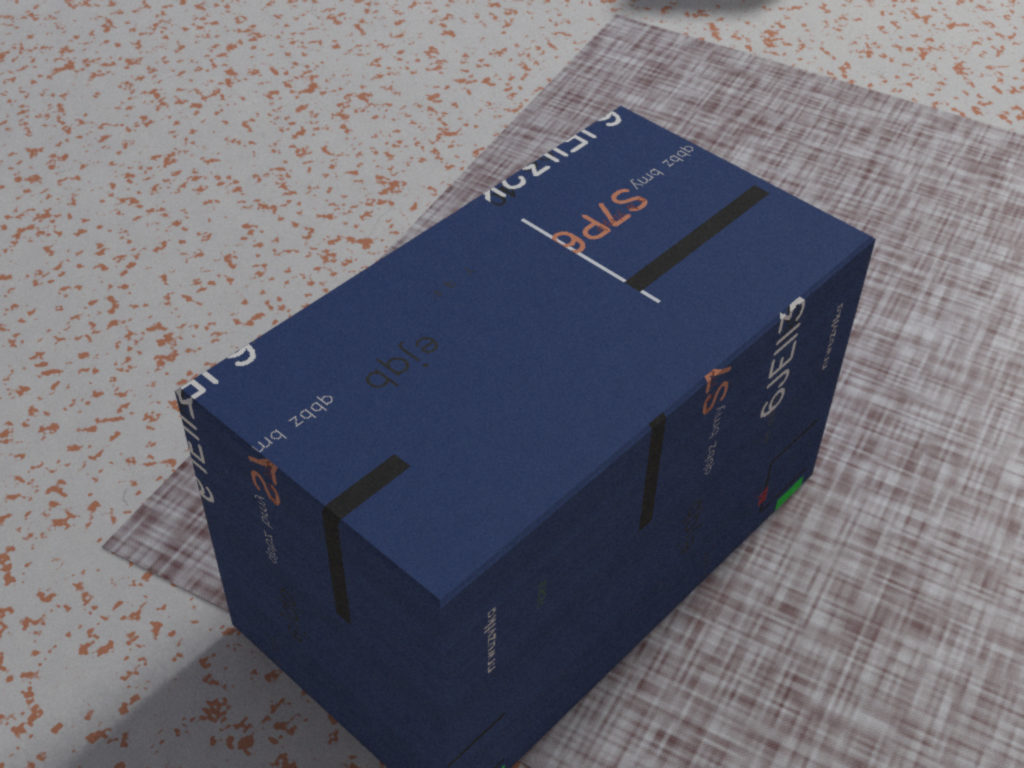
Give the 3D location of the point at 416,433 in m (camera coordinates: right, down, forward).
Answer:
(-0.016, 0.008, 0.225)

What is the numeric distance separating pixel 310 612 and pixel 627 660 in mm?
73

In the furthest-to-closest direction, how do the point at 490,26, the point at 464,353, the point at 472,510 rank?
the point at 490,26 > the point at 464,353 > the point at 472,510

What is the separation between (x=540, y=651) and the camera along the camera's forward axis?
24.2cm

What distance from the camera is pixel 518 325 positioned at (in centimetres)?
24.4

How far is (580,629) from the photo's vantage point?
251mm

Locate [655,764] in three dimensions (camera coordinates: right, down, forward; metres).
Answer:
(0.028, 0.075, 0.264)

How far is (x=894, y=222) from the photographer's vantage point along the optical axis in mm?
383

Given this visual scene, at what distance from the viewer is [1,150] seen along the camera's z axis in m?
0.402

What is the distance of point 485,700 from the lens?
23.4 centimetres

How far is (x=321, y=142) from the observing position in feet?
1.336

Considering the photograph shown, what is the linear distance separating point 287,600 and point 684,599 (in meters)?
0.090

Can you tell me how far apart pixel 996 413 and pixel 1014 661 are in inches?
2.87

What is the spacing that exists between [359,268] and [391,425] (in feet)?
0.483

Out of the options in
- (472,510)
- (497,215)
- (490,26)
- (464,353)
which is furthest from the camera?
(490,26)

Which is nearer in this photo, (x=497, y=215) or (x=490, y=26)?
(x=497, y=215)

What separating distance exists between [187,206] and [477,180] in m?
0.085

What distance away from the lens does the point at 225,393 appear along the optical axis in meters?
0.231

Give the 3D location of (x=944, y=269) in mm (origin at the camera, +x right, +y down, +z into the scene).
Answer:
(120, -32, 369)

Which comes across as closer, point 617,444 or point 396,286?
point 617,444

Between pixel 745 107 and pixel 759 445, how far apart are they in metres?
0.180

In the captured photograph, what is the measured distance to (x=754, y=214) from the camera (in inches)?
10.52

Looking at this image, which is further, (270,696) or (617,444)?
(270,696)
